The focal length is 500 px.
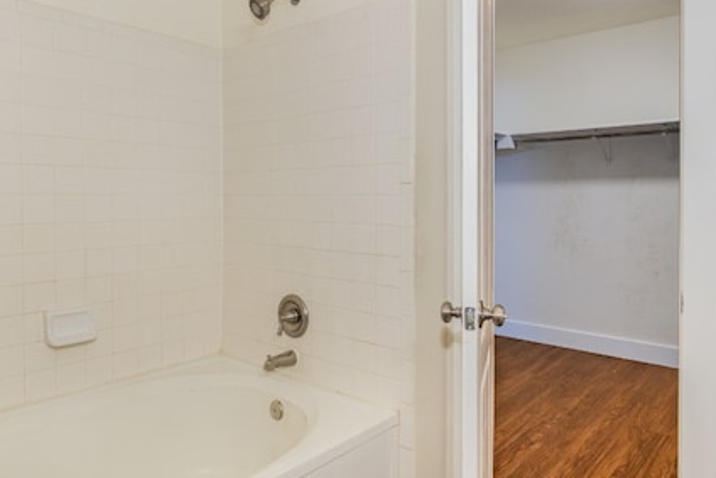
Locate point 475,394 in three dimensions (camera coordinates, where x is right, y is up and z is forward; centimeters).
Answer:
(26, -34, 117)

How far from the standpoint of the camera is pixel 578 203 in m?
3.95

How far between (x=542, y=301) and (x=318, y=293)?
2767 millimetres

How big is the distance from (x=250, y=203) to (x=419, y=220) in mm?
828

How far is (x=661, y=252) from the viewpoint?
362 cm

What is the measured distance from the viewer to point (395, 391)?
1.78 meters

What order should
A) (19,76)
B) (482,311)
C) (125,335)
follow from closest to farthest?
(482,311) < (19,76) < (125,335)

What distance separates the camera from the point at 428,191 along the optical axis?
1798 mm

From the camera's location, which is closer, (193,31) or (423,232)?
(423,232)

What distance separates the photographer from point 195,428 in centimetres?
202

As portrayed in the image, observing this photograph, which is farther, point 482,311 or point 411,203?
point 411,203

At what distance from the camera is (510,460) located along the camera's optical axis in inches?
93.8

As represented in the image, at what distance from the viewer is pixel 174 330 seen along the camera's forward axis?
218 centimetres

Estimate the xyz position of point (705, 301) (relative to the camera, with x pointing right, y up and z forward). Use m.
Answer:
(0.92, -0.16, 1.41)

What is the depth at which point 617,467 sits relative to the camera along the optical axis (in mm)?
2336

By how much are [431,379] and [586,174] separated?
8.88 feet

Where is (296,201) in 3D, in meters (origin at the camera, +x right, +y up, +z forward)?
(-0.25, 0.15, 2.02)

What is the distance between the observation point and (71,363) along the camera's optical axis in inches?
73.2

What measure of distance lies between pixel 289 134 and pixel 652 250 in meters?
2.89

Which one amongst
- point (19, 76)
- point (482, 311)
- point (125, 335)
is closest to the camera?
point (482, 311)

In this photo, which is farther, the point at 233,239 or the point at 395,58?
the point at 233,239

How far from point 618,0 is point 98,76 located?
3.05 meters

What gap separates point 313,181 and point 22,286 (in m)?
1.09
